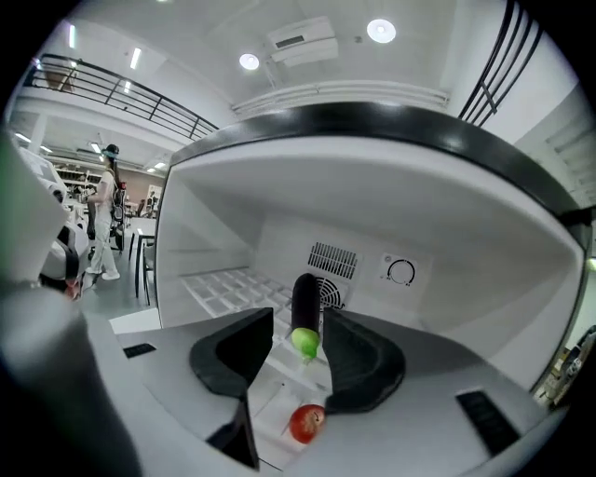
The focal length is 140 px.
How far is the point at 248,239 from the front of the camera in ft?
0.972

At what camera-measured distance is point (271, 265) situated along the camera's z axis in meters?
0.304

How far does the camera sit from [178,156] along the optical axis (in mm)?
124

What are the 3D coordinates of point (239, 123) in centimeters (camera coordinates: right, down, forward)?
(-3.8, -7.4, 7.2)

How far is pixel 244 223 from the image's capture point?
0.898 feet

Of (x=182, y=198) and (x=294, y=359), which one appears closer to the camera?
(x=294, y=359)

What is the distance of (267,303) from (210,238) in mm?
142

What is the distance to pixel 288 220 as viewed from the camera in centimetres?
29.4

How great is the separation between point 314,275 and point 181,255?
0.229m

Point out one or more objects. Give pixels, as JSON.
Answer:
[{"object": "red round fruit", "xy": [306, 422]}, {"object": "dark purple eggplant", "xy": [306, 303]}]

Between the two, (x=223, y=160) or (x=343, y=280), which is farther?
(x=343, y=280)

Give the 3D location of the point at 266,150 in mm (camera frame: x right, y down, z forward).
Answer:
(-16, -43, 62)

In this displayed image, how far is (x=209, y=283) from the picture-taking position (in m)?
0.197

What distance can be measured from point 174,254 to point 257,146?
204 millimetres

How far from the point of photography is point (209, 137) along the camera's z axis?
0.089 m

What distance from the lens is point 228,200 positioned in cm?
22.4

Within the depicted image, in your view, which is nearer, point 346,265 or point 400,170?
point 400,170

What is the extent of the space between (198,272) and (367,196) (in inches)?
10.40
